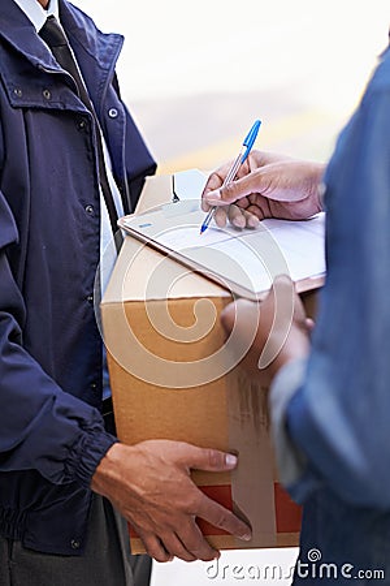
- how long is the thing, the blue pen seen at (235, 167)
Report lengths in metres.
- Probably 0.15 m.
- If you measured the pen clip seen at (250, 139) with a tape, what would you get along its longest side, in metres?
- It measures roughly 0.06 m.
- What distance separates the blue pen seen at (235, 167) from the jacket cuff seen at (89, 453), in metres?
- It's about 0.40 m.
